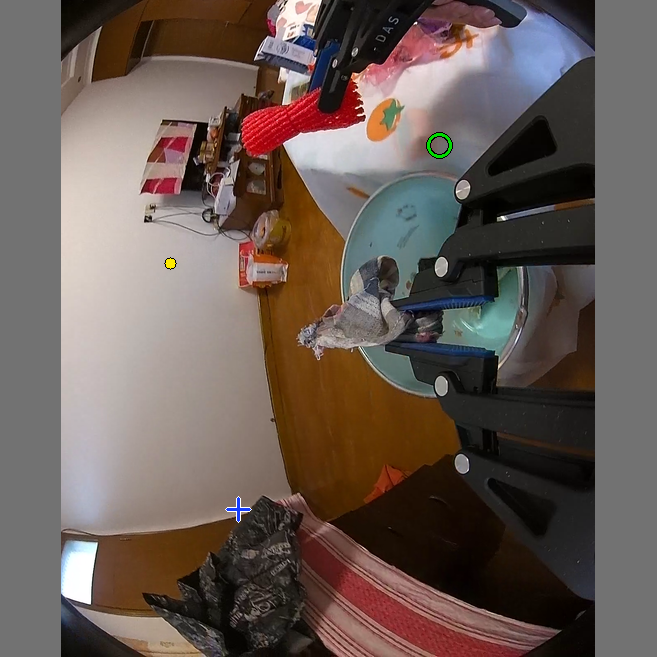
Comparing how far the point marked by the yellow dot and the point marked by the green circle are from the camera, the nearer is the point marked by the green circle.
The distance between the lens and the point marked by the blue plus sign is 164 cm.
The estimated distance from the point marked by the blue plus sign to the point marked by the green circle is 242 cm.
